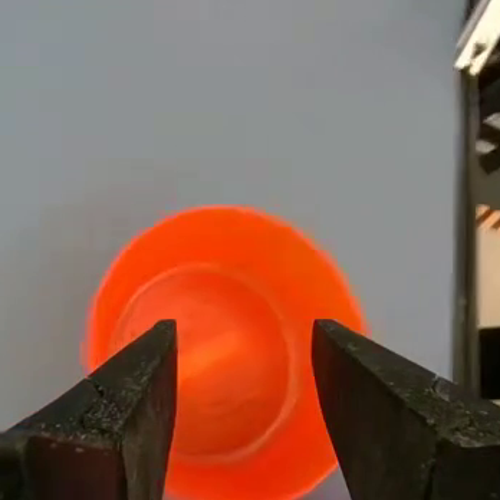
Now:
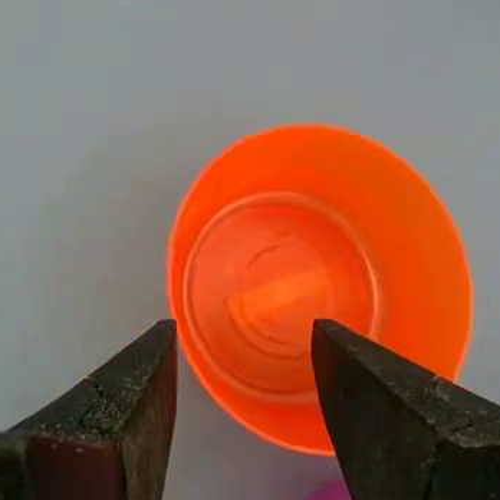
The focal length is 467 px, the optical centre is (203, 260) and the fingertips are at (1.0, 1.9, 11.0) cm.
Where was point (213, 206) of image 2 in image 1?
[135, 279]
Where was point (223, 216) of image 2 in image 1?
[146, 286]
